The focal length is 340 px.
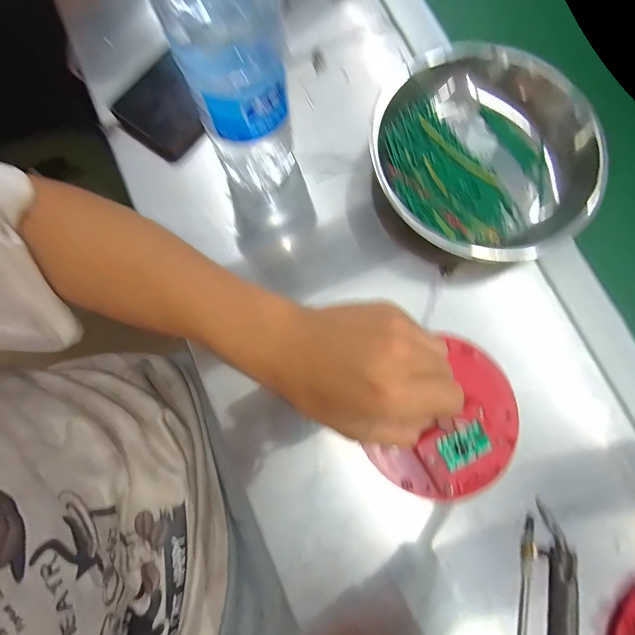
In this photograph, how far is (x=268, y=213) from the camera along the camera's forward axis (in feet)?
1.054

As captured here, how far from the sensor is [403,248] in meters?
0.367

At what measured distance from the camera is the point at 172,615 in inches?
11.46

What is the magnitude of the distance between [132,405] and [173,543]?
0.128m

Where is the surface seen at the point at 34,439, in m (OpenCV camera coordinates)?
(-0.212, 0.091, 0.257)

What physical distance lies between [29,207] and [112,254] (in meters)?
0.060

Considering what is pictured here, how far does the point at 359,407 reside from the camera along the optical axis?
191 millimetres

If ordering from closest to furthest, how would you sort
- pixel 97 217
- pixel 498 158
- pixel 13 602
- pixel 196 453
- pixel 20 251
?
pixel 13 602
pixel 20 251
pixel 97 217
pixel 498 158
pixel 196 453

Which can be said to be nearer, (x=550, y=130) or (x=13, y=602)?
(x=13, y=602)

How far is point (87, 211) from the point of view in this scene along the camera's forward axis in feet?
0.817

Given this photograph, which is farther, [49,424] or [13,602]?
[49,424]

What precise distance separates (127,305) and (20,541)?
0.146 metres

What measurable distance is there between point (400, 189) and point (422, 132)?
0.055 metres

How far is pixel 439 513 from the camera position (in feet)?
1.042

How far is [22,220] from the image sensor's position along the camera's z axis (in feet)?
0.751

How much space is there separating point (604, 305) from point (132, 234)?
37.9 cm

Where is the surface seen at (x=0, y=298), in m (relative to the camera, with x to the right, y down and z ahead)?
(-0.206, -0.012, 0.221)

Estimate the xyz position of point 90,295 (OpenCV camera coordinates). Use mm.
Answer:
(-162, -16, 243)

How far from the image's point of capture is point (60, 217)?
0.782ft

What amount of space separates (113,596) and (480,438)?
0.274 m

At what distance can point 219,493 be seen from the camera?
1.164 feet

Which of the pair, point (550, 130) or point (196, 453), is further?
point (196, 453)

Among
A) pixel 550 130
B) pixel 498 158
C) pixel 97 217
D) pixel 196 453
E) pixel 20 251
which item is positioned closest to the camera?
pixel 20 251
